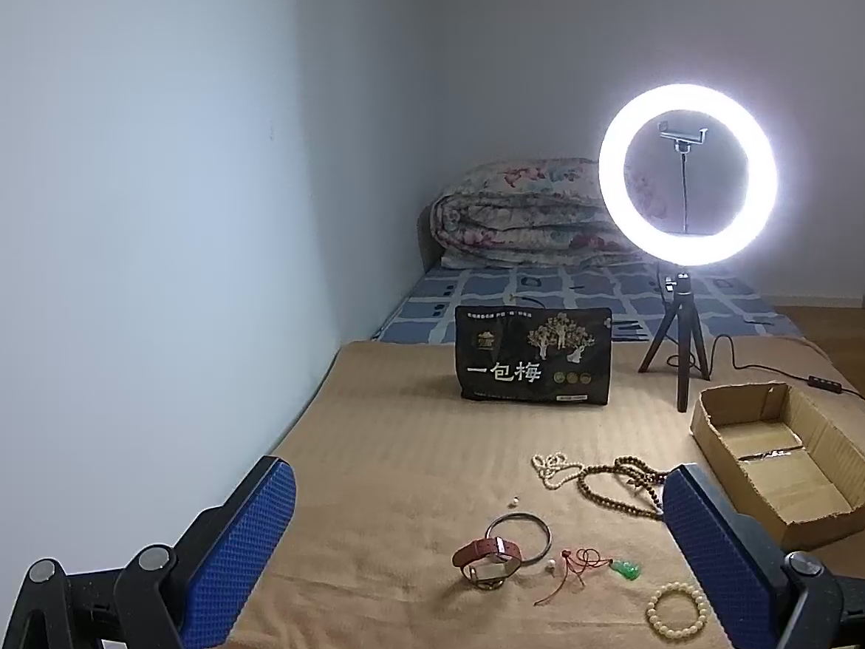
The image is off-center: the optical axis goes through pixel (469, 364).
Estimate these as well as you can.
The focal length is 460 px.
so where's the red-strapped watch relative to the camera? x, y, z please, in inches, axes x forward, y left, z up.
[14.7, -0.6, -7.5]
